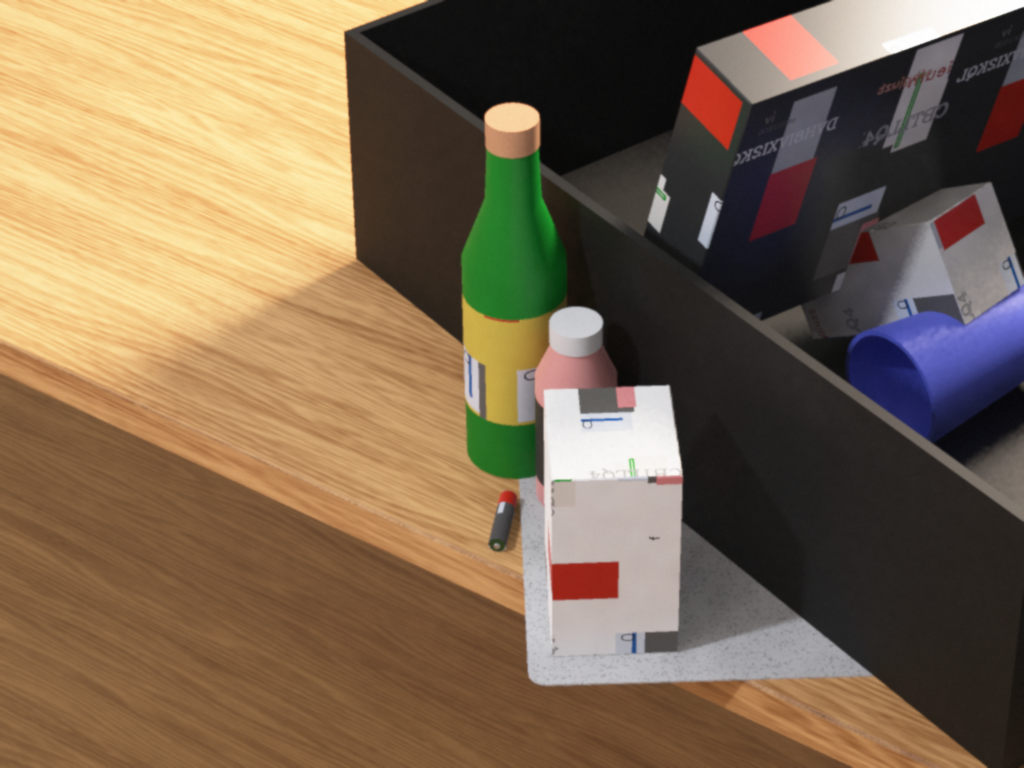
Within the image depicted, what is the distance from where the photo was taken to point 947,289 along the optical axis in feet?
5.689

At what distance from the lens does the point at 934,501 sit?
1.499 m

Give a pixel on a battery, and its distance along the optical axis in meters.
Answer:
[502, 521], 1.701 meters

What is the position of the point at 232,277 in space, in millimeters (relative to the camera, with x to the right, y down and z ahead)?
(-181, -69, 1918)

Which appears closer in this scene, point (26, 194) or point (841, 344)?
point (841, 344)

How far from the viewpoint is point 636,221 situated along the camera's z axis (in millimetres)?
1957

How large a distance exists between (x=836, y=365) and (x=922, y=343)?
11.6 cm

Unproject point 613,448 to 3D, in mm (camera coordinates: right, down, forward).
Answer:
(54, 34, 1568)

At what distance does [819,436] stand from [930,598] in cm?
10.4

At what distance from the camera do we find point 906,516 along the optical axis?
1.525 meters

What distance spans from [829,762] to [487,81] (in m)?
0.976

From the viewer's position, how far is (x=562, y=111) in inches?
77.62

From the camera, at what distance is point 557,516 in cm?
156.2

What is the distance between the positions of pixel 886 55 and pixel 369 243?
0.412 metres

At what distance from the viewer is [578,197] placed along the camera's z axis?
1.678 m

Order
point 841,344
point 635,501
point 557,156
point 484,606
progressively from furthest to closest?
point 484,606 → point 557,156 → point 841,344 → point 635,501

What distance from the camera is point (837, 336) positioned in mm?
1816

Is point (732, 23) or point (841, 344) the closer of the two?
point (841, 344)
